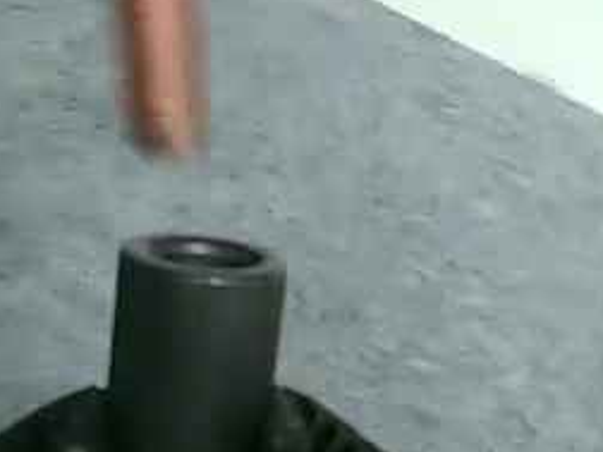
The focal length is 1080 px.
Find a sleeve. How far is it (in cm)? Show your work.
Location: (192, 355)
Edges: (103, 401), (270, 420)
Apparent size = √((270 - 103)² + (420 - 401)²) = 168 px
True size ≈ 1.9 cm
Depth = focal length · true size / apparent size = 1080 · 1.9 / 168 = 12.2 cm
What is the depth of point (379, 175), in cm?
38.9
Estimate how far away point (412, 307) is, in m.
0.331
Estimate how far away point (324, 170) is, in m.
0.384
